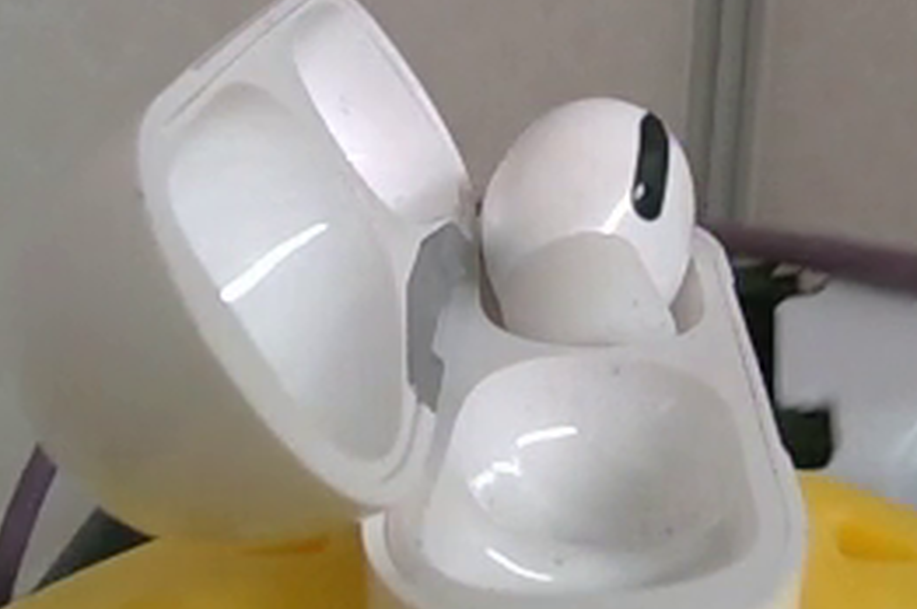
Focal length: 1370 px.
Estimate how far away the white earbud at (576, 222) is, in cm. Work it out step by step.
Actual size ≈ 1.5 cm
Endpoints: (481, 222), (694, 222)
Apparent size = 694 - 481 = 213 px
Distance from the camera = focal length · actual size / apparent size = 1370 · 1.5 / 213 = 9.6 cm
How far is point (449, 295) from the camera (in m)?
0.088
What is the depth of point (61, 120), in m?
0.607
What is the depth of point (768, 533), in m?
0.066
